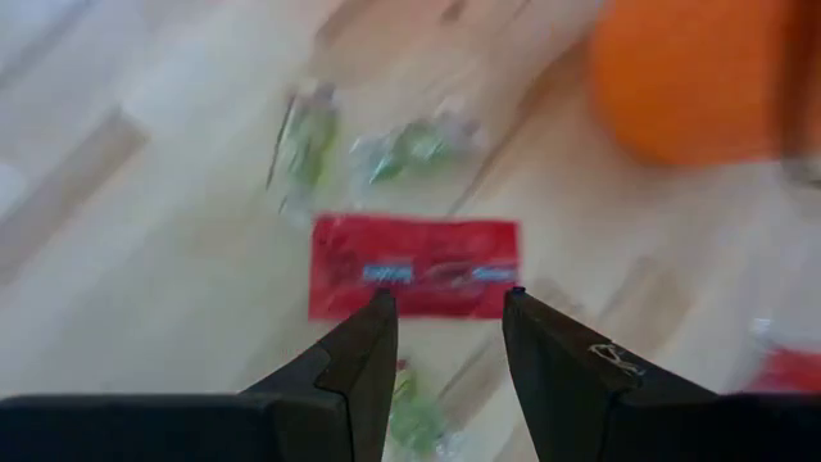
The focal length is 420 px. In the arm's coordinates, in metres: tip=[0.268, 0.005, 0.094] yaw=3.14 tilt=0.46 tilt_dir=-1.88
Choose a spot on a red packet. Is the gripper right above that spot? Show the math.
Red packet: pixel (413, 267)
Going straight down, the gripper lands at: (403, 290)
Offset right in the image ≈ 0.006 m
Offset up in the image ≈ 0.012 m
Image right, in the arm's axes = (cos(yaw), sin(yaw)) = (cos(3.14), sin(3.14)) = (-1.000, 0.002)
Image up, in the arm's axes = (-sin(yaw), cos(yaw)) = (-0.002, -1.000)
Move = offset right × image right + offset up × image up = 0.006 × (-1.000, 0.002) + 0.012 × (-0.002, -1.000) = (-0.006, -0.012) m
Target = tip + move = (0.268, 0.005) + (-0.006, -0.012) = (0.262, -0.007) m
Length of the move = √((-0.006)² + (-0.012)²) = 0.013 m
Lined up (within 0.02 m)? 0.013 < 0.02, so yes
